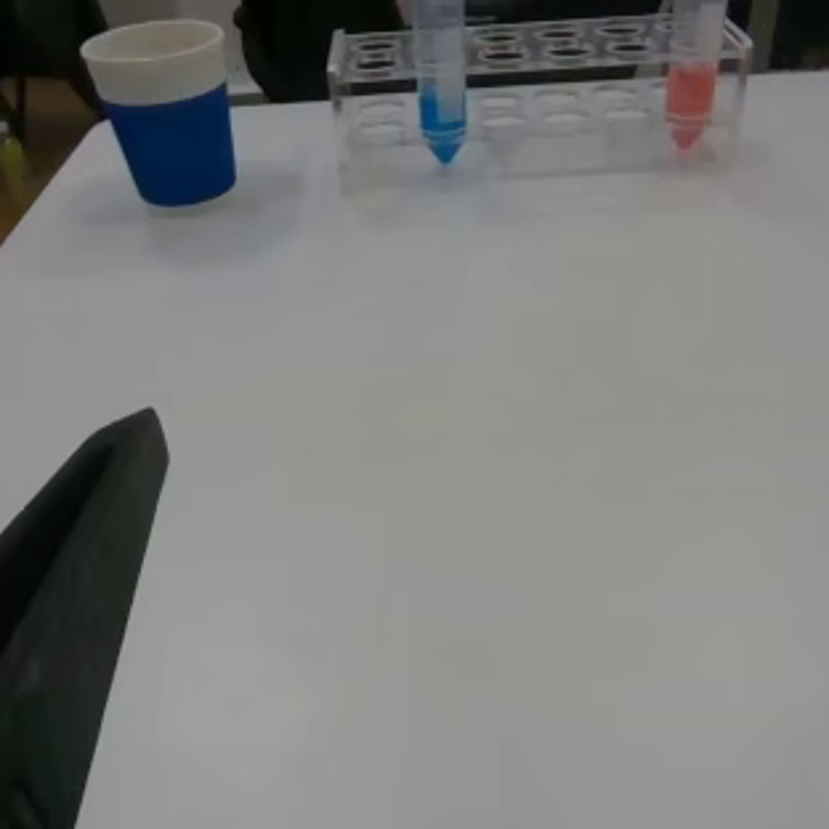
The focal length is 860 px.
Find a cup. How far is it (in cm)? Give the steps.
Location: (158, 62)
Edge pixels: (111, 120), (230, 109)
Size in pixels = √((230 - 111)² + (120 - 109)²) = 120 px
Real size ≈ 6.5 cm
Depth = focal length · real size / size in pixels = 860 · 6.5 / 120 = 46.6 cm
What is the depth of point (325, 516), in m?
0.32
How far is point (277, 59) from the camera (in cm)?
131.9
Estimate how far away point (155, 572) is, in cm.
29.9
